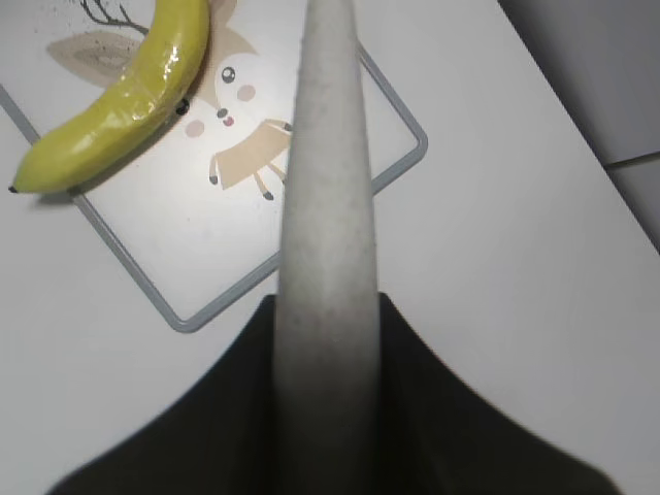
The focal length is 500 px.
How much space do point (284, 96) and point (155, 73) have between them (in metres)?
0.085

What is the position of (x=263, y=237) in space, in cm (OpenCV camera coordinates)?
(-4.8, 0.6, 35.1)

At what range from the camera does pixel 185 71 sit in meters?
0.328

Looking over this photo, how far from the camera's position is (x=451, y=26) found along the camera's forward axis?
1.193 ft

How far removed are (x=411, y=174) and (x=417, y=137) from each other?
27 mm

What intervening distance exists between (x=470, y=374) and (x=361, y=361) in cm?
30.0

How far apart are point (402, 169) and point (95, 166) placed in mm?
204

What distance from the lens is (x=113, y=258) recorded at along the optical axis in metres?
0.346

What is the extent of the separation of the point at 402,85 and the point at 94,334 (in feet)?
0.899

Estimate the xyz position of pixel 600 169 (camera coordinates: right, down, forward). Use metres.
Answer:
(0.195, -0.043, 0.371)

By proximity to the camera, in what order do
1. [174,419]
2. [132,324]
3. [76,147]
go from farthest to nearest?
[132,324], [76,147], [174,419]

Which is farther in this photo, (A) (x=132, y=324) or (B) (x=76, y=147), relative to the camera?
(A) (x=132, y=324)

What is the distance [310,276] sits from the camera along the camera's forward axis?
0.090 m

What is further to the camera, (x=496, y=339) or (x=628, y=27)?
(x=496, y=339)

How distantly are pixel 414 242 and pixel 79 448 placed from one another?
266 millimetres

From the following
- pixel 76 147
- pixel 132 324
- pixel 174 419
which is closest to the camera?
pixel 174 419

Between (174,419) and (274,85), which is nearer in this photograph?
(174,419)

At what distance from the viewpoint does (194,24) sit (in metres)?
0.327

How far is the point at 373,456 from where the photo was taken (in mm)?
90

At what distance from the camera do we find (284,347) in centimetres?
9.1

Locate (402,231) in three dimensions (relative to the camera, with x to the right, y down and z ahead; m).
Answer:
(0.050, 0.002, 0.362)

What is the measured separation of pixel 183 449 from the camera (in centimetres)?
6.3

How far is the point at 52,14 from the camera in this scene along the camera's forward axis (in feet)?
1.124
